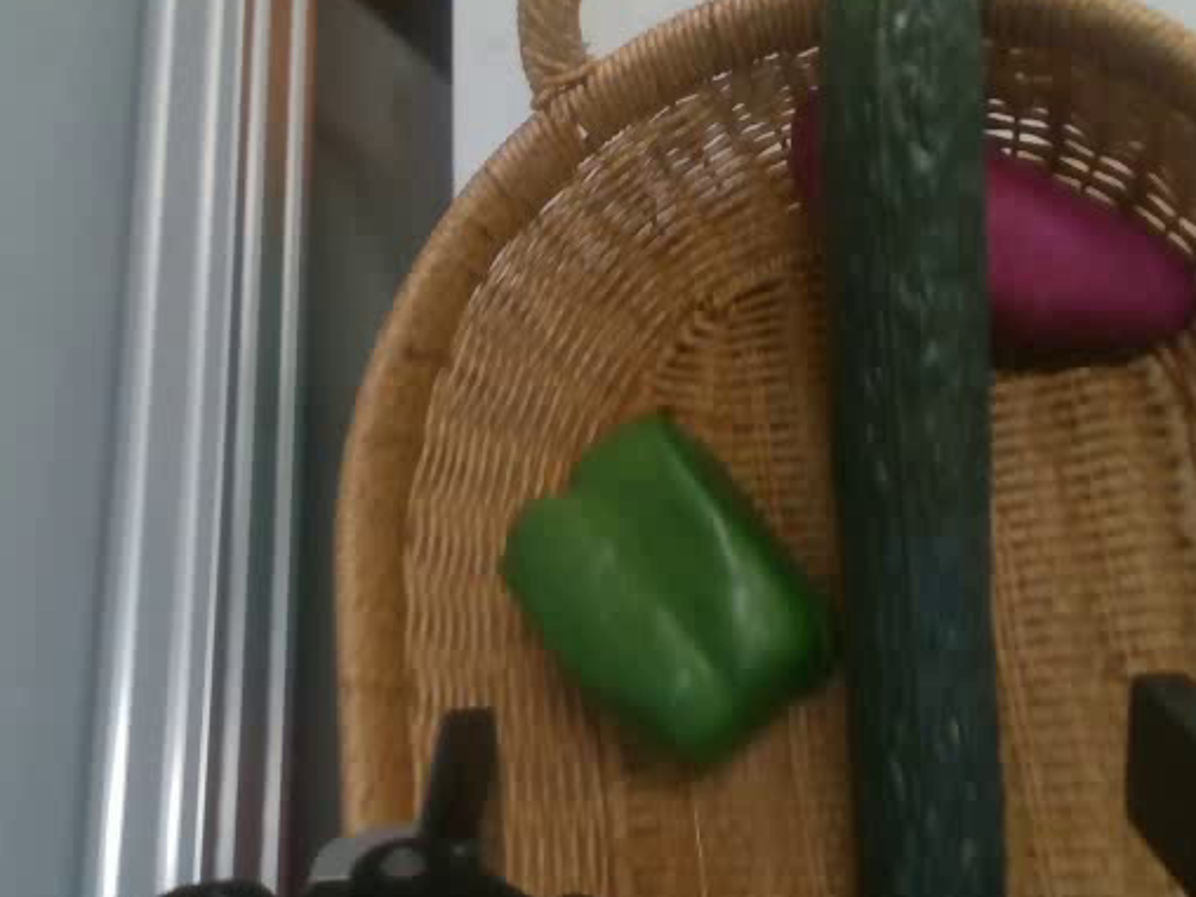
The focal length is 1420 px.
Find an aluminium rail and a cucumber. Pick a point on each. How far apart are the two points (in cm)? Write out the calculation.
Aluminium rail: pixel (201, 406), depth ≈ 61.6 cm
Cucumber: pixel (909, 406), depth ≈ 32.4 cm
Offset in the image plane ≈ 23.2 cm
Depth offset = 61.6 - 32.4 = 29.2 cm
Straight-line distance = √(offset in the image plane² + depth offset²) = √(23.2² + 29.2²) = 37.3 cm
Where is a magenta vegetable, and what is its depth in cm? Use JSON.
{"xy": [1100, 264], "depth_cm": 35.3}
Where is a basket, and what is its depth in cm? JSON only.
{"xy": [495, 406], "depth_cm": 42.6}
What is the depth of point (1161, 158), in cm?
34.4
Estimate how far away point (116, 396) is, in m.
0.623
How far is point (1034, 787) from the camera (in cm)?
35.7
